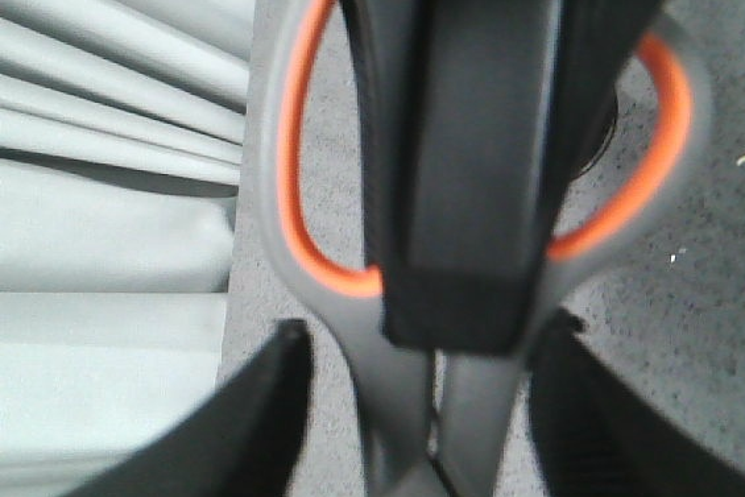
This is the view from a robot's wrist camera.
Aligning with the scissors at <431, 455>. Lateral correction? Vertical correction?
Right: 0.1 in and down: 0.8 in
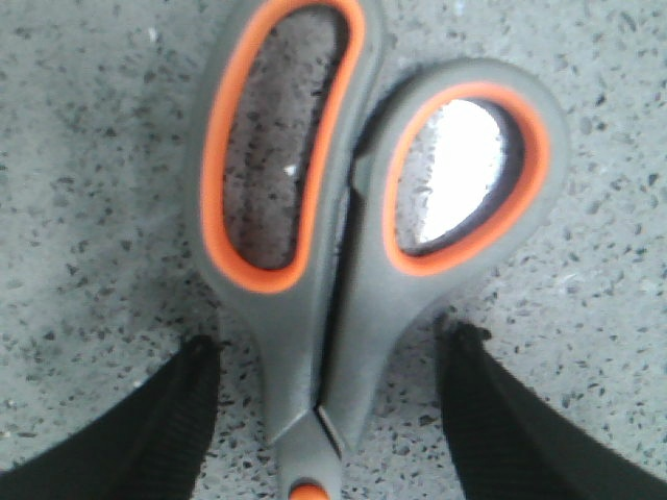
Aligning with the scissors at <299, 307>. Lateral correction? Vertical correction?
Left: 0.3 in and up: 0.5 in
